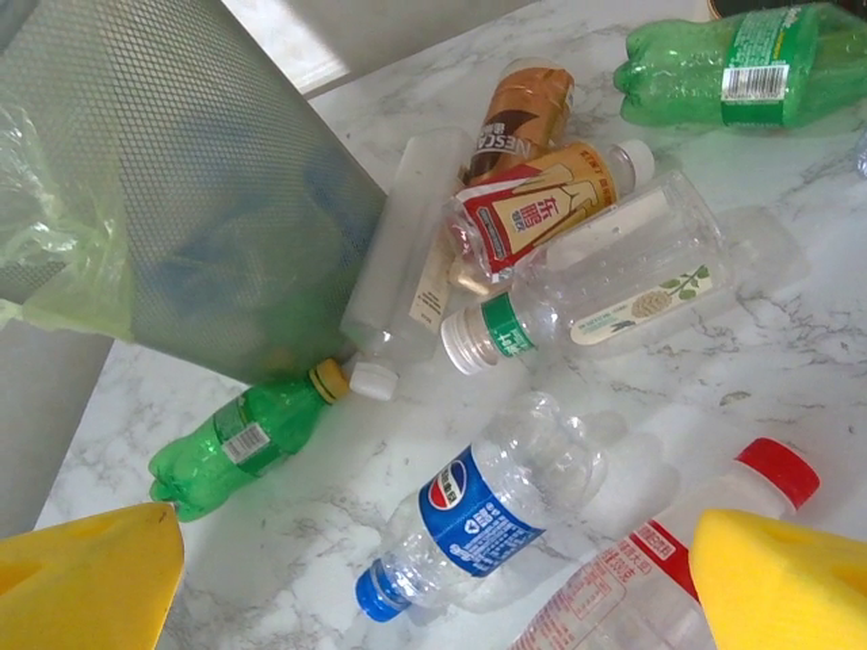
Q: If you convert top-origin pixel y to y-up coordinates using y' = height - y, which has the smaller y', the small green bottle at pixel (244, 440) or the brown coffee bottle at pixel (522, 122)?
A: the small green bottle
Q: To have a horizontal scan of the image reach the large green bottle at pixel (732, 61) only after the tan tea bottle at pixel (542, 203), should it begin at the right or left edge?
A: left
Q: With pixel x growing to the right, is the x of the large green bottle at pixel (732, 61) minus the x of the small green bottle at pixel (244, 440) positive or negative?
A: positive
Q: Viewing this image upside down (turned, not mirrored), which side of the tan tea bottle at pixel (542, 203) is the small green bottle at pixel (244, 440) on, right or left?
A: right
